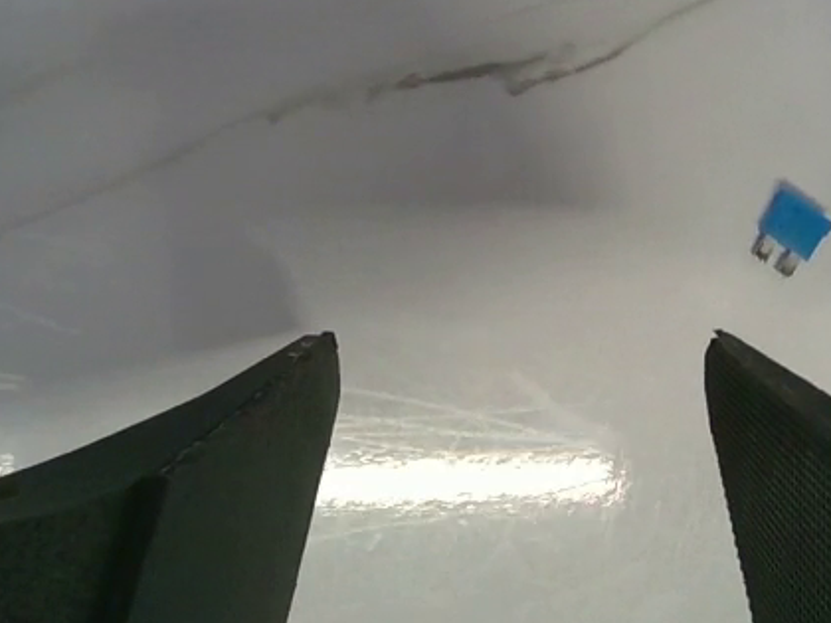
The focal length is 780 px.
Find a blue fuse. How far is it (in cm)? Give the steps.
Pixel: (794, 222)
Opposite edges: (768, 262), (811, 198)
Apparent size = √((811 − 768)² + (262 − 198)²) = 77 px
Actual size ≈ 2.0 cm
Distance from the camera = focal length × actual size ÷ apparent size = 780 × 2.0 ÷ 77 = 20.3 cm
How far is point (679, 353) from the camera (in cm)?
19.9
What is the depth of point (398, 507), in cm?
17.9
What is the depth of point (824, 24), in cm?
19.2
